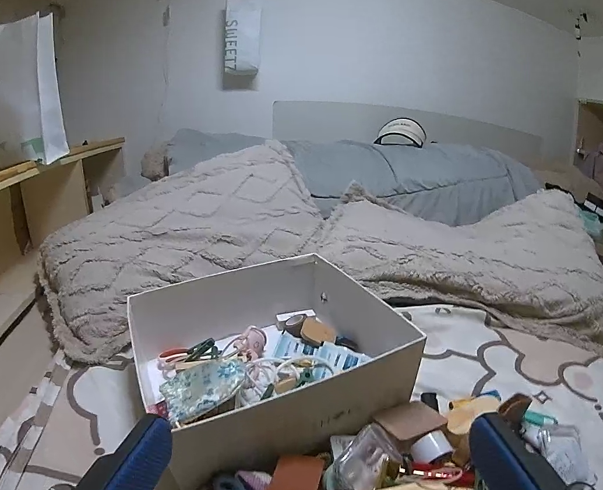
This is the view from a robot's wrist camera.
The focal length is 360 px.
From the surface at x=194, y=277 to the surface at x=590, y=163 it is 168.9 cm.
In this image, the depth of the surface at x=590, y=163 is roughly 122.7 cm.
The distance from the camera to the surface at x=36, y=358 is 47.4 cm.
